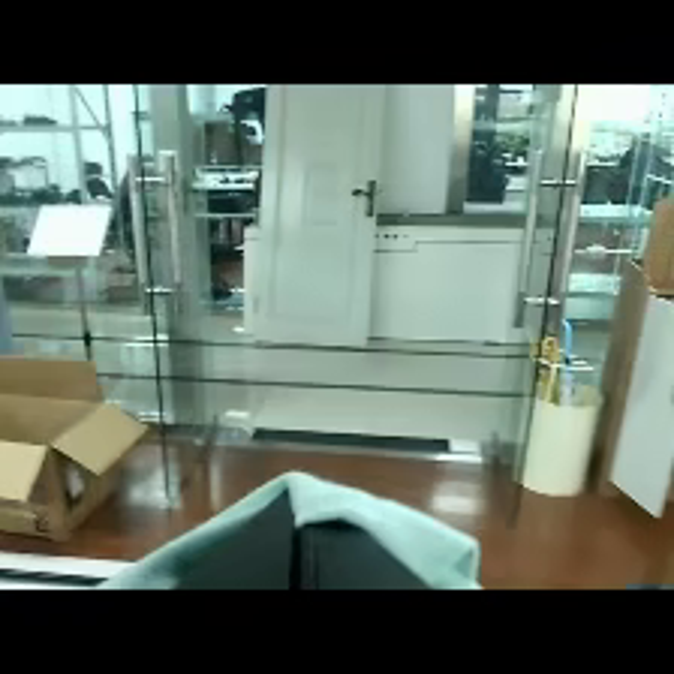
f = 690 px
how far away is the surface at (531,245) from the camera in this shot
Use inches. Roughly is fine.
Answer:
Around 90 inches
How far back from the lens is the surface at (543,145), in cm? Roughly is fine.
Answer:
Around 216 centimetres
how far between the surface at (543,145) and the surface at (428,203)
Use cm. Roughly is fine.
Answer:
Around 38 centimetres
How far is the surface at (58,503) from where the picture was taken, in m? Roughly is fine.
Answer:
Around 2.27 metres
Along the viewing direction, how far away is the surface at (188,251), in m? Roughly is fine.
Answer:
Around 2.55 metres
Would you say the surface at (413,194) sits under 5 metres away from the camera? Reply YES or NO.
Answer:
YES
